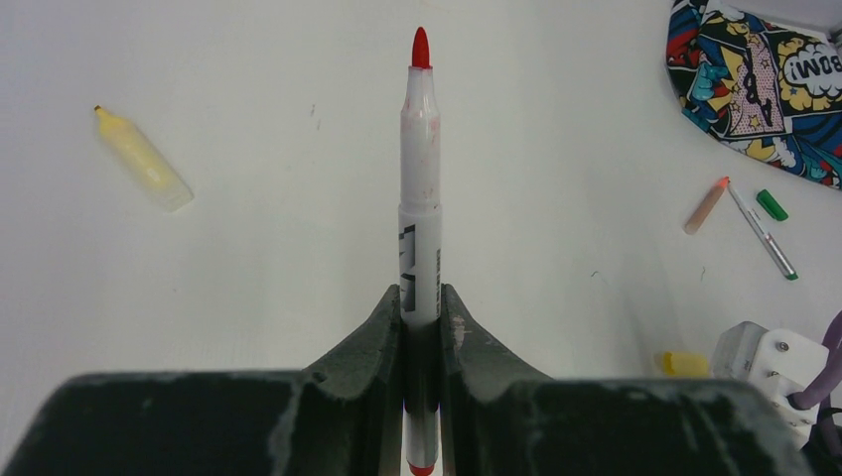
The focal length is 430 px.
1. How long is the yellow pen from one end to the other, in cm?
10.4 centimeters.
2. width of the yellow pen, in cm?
2.4 centimeters.
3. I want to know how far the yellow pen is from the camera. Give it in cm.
32.6 centimeters.
